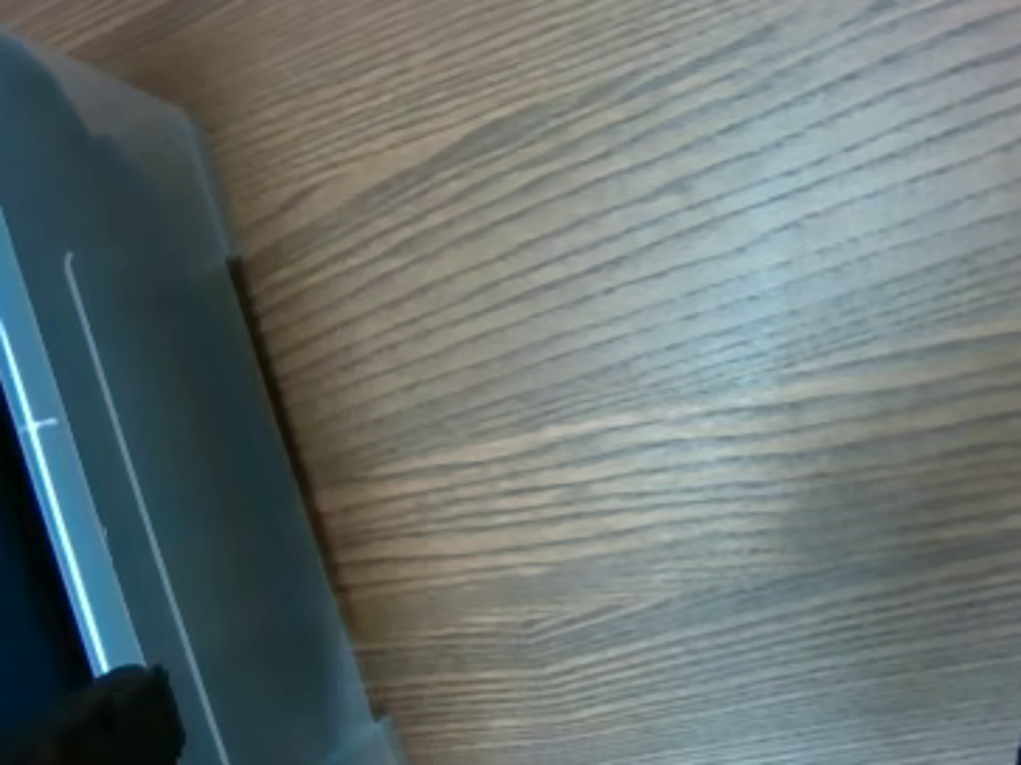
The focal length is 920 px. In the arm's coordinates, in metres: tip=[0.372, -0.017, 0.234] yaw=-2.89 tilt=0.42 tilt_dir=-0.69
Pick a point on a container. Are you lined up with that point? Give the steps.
Container: at (97, 248)
Where the gripper would land: (778, 422)
Gap right in the image ≈ -0.219 m
Gap up in the image ≈ 0.059 m
Image right, in the arm's axes = (cos(yaw), sin(yaw)) = (cos(-2.89), sin(-2.89)) = (-0.969, -0.249)
Image up, in the arm's axes = (-sin(yaw), cos(yaw)) = (0.249, -0.969)
Move = gap right × image right + gap up × image up = -0.219 × (-0.969, -0.249) + 0.059 × (0.249, -0.969) = (0.227, -0.003) m
Goal = tip + move = (0.372, -0.017) + (0.227, -0.003) = (0.599, -0.020) m
Length of the move = √(0.227² + (-0.003)²) = 0.227 m
Lined up (within 0.02 m)? 0.227 ≥ 0.02, so no
